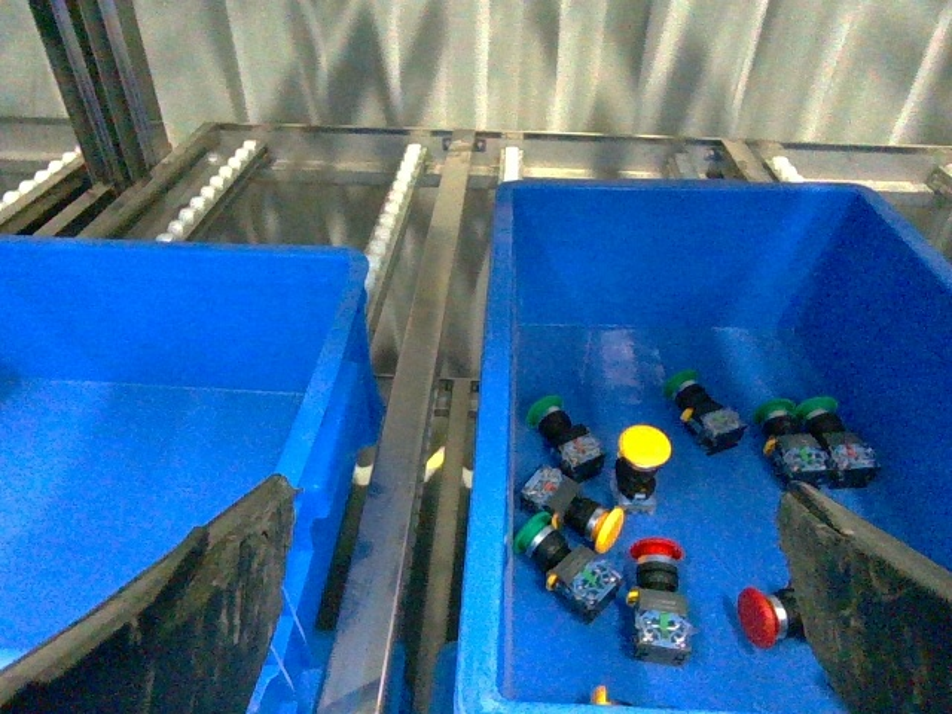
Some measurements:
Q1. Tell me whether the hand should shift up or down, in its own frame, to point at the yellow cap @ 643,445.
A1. down

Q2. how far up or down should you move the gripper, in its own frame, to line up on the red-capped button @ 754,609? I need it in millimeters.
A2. down by 267 mm

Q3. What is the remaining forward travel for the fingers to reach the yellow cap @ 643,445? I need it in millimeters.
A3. 301 mm

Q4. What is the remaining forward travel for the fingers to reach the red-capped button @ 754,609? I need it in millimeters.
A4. 181 mm

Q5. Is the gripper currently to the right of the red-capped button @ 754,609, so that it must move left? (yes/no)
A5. no

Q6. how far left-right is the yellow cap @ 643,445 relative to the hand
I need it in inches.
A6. right by 5 in

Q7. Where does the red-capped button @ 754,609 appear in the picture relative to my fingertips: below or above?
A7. below

